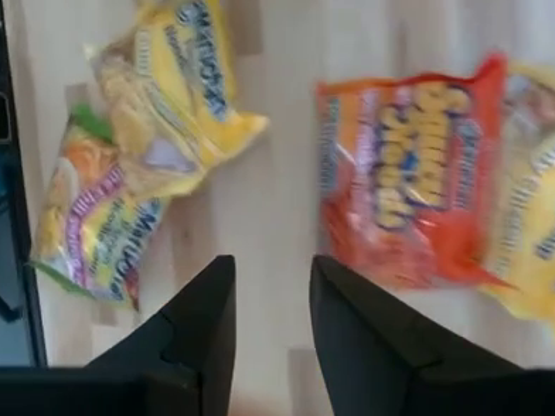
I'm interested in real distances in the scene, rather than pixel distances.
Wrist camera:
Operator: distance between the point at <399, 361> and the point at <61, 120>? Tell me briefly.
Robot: 0.386 metres
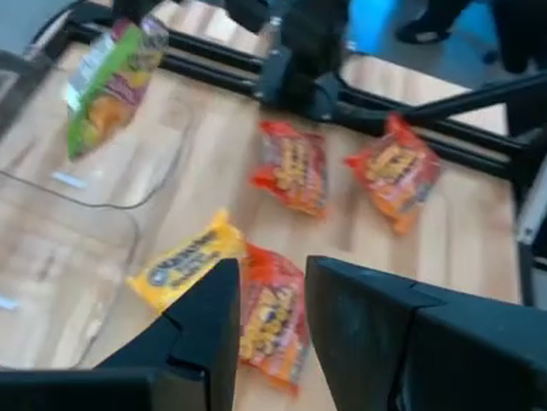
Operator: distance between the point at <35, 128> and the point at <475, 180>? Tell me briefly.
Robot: 0.664 metres
